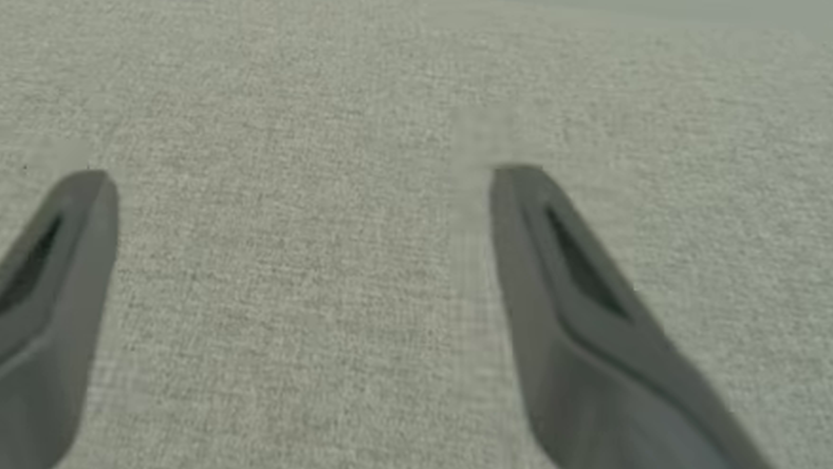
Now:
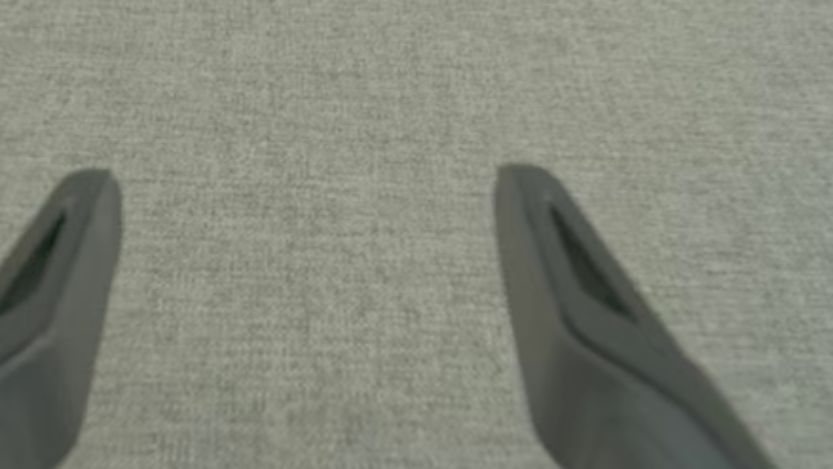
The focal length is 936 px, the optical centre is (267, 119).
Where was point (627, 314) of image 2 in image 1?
on the gripper
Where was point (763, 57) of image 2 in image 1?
out of view
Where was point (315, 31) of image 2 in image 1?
hidden
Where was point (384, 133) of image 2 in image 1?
out of view
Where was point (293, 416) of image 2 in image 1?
out of view
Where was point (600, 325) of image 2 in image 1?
on the gripper
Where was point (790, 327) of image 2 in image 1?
out of view
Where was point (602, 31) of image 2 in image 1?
out of view
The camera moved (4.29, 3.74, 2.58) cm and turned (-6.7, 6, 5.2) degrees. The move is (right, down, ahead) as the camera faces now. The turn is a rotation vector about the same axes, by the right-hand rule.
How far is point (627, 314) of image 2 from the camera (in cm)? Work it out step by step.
In image 1: it moves with the camera, so can't triangulate
Depth ≈ 8.7 cm
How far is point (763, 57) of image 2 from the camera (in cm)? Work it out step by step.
In image 1: out of view, so can't triangulate
Depth ≈ 20.9 cm
